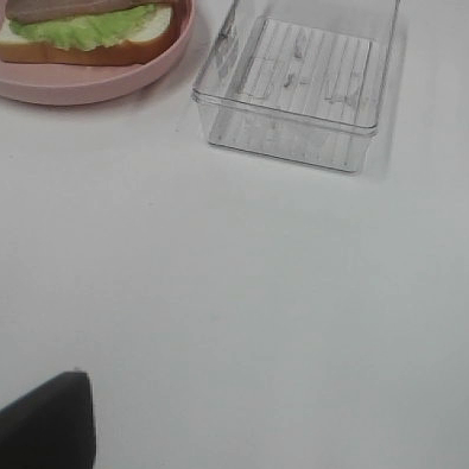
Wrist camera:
What left-right shift would put the TCP in line with the bread slice near (149, 42), in centimetres? No need to be exact. Reply in plain English.
=> Roughly 13 cm to the left for the bread slice near (149, 42).
What's the camera depth reading for the bread slice near (149, 42), in centimetres? No need to be exact. Tell me briefly.
=> Around 47 cm.
quick one: wrist camera frame, up or down for the fingers to point at the bread slice near (149, 42)
Answer in a sentence.
=> The gripper should go up.
